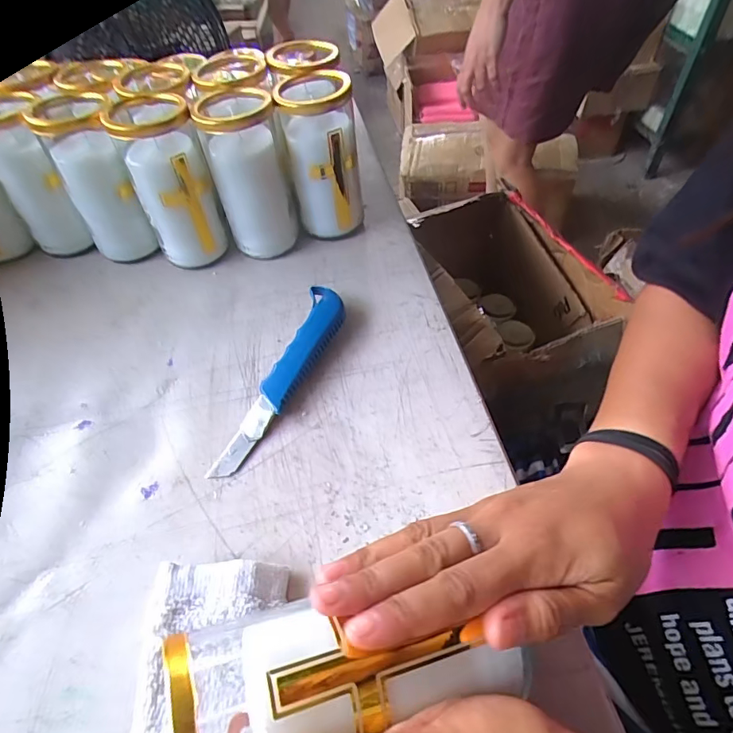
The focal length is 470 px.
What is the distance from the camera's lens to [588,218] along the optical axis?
165.5 centimetres

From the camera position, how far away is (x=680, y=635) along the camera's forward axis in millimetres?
276

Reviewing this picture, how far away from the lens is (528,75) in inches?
38.67

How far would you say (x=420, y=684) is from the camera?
18.3cm

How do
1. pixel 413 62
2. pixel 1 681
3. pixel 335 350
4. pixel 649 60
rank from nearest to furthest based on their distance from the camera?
pixel 1 681 < pixel 335 350 < pixel 649 60 < pixel 413 62

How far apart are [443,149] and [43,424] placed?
145.0 cm

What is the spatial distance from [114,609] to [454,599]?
0.206 metres

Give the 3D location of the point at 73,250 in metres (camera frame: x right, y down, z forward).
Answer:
(-0.302, -0.120, 0.482)

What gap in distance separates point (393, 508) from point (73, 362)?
29.9 cm

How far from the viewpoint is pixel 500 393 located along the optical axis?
516 mm

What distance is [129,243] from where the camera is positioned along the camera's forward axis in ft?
1.539

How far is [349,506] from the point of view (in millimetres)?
304

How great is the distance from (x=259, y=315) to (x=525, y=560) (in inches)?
12.21

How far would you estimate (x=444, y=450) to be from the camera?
32.3cm

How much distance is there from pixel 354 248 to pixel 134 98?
228mm

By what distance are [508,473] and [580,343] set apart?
0.263 metres

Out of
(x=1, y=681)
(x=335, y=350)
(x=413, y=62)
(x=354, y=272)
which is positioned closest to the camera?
(x=1, y=681)

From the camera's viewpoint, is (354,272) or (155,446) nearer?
(155,446)

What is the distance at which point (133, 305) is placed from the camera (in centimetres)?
44.4

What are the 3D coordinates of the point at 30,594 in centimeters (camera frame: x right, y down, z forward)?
(-20.0, 13.6, 27.9)

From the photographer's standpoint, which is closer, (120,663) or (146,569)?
(120,663)

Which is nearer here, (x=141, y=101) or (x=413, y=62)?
(x=141, y=101)

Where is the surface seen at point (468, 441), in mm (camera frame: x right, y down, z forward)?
(71, 52, 326)
